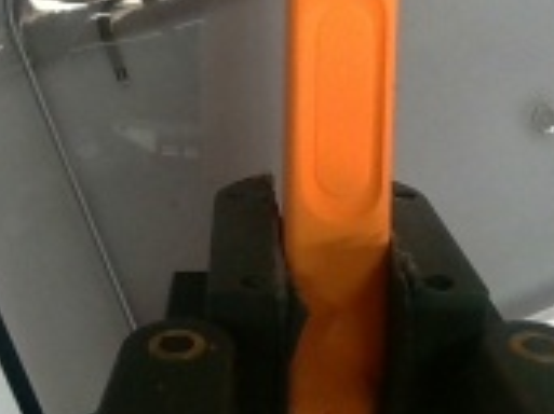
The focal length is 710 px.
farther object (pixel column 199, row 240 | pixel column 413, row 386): pixel column 199, row 240
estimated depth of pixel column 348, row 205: 8.5 cm
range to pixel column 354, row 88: 8.4 cm
